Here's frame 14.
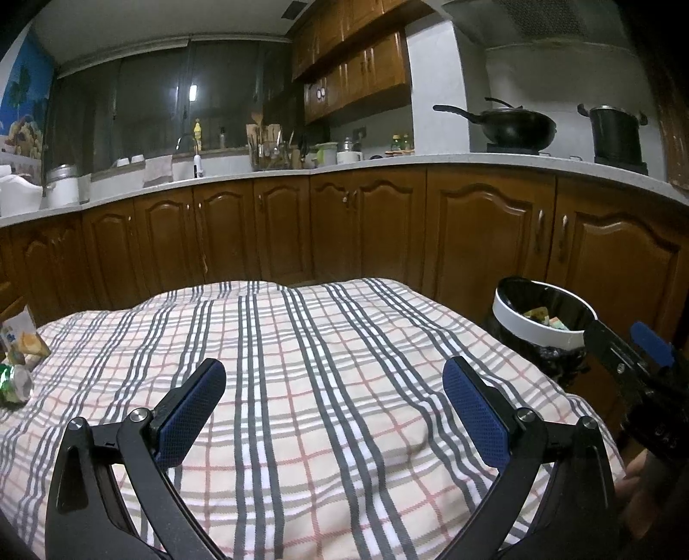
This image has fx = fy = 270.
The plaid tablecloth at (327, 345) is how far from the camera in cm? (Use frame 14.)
32.4

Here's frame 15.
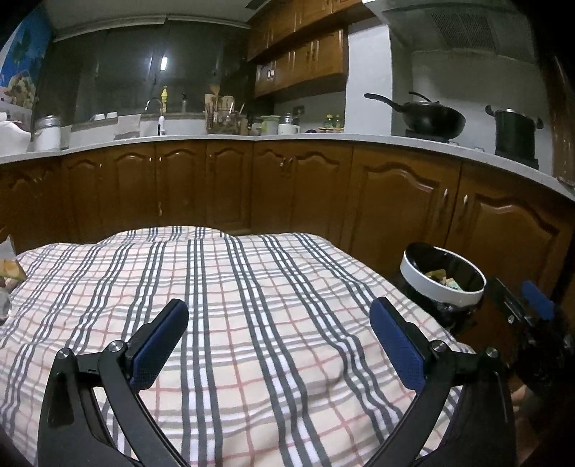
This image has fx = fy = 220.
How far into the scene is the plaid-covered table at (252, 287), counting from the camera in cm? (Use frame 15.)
32.0

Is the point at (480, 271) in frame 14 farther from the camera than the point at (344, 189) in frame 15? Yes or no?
No.

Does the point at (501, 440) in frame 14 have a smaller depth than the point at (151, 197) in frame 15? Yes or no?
Yes.

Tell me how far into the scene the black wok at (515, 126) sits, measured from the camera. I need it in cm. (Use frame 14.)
62.9

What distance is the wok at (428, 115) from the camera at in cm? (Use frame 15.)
65.8

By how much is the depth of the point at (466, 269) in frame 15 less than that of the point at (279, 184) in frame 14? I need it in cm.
111.1

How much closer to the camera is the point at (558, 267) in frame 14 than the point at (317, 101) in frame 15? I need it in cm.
113.1

